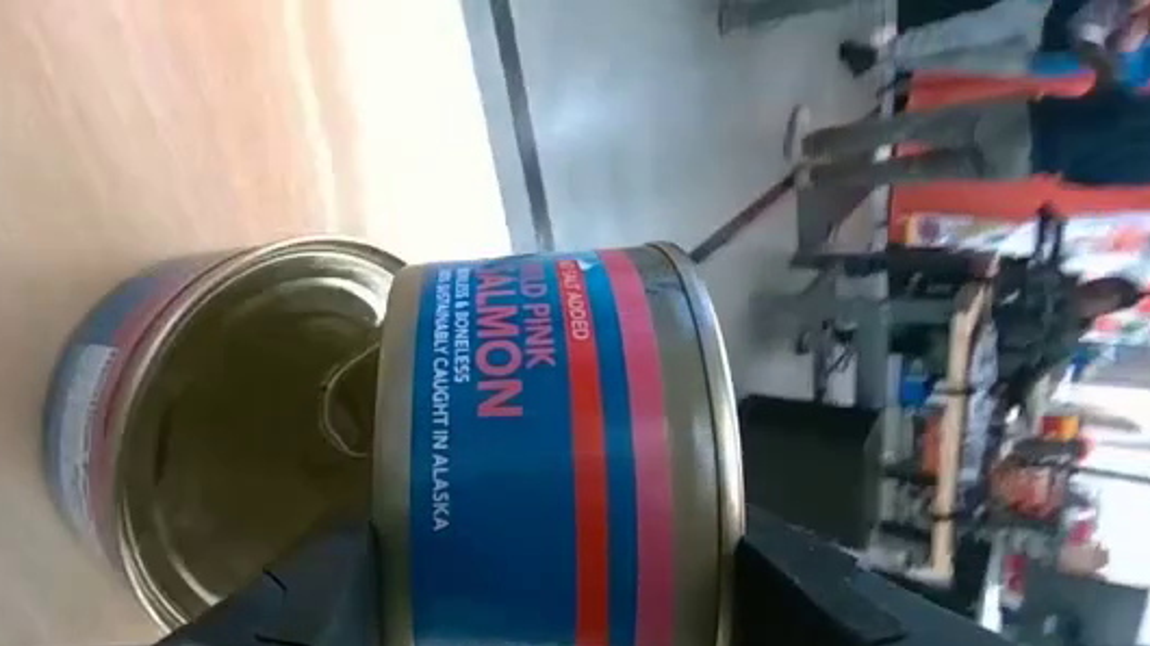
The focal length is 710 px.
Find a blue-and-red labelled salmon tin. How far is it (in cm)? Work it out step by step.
Location: (560, 501)
Opposite edges: (376, 501), (743, 501)
Size in pixels = 743 − 376 = 367 px
Real size ≈ 4.5 cm
Depth = focal length × real size ÷ size in pixels = 710 × 4.5 ÷ 367 = 8.7 cm
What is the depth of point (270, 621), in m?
0.064
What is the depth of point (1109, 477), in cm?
334.2
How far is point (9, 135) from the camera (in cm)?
12.9
